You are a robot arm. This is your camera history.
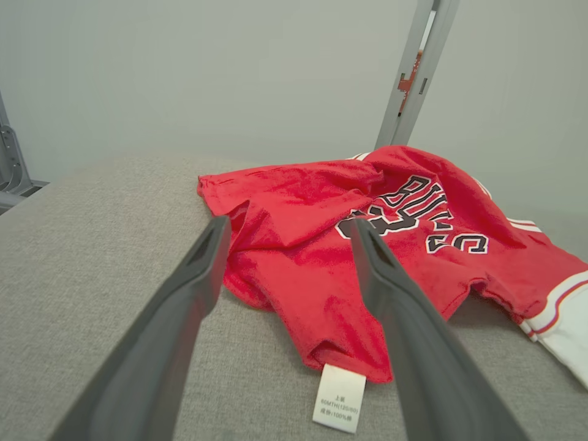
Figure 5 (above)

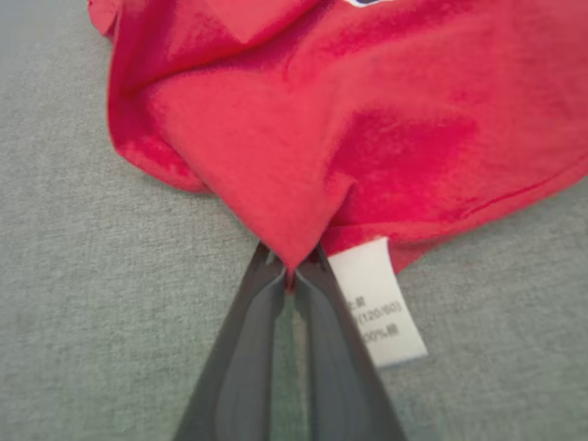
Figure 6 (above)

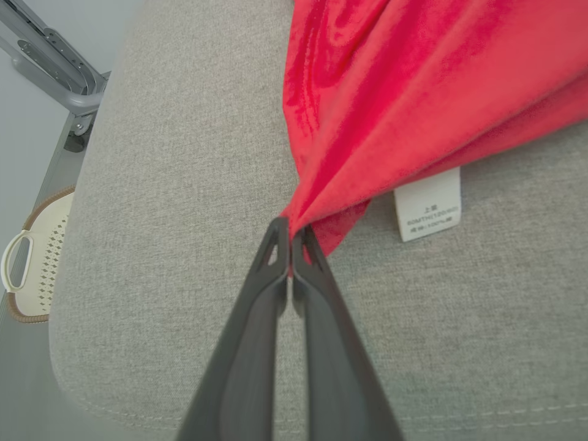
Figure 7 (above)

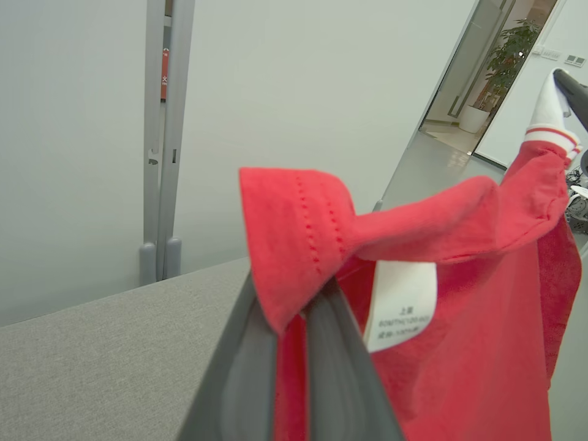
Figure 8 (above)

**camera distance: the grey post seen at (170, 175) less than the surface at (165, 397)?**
no

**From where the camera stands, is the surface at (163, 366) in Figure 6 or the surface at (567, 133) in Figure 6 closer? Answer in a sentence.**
The surface at (163, 366) in Figure 6 is closest.

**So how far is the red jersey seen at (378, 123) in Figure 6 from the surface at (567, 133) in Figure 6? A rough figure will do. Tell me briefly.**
Approximately 74 millimeters.

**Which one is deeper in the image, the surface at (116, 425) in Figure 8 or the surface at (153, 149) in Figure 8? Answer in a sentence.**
The farther one is the surface at (153, 149) in Figure 8.

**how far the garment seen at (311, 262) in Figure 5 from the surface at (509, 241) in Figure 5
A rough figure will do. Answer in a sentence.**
I'd say 218 millimeters.

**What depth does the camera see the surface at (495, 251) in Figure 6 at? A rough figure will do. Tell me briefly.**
Close to 101 millimeters.

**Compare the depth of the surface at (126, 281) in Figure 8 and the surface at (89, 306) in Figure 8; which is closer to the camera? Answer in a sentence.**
Pretty sure it's the surface at (89, 306) in Figure 8.

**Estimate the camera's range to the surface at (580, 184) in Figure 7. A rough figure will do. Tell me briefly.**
Somewhere near 131 millimeters.

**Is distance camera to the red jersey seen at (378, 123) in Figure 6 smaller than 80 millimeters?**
no

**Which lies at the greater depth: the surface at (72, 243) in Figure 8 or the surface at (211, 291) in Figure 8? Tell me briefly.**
Looks like the surface at (72, 243) in Figure 8.

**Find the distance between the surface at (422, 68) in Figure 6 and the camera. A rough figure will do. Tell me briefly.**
Somewhere near 125 millimeters.

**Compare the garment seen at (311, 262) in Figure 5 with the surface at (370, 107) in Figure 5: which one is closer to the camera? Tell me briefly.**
the garment seen at (311, 262) in Figure 5

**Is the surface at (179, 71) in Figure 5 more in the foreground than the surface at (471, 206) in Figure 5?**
no

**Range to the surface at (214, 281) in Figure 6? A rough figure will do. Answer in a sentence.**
It's 102 millimeters away.

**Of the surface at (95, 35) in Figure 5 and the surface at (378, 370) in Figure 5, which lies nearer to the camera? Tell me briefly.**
The surface at (378, 370) in Figure 5, it seems.

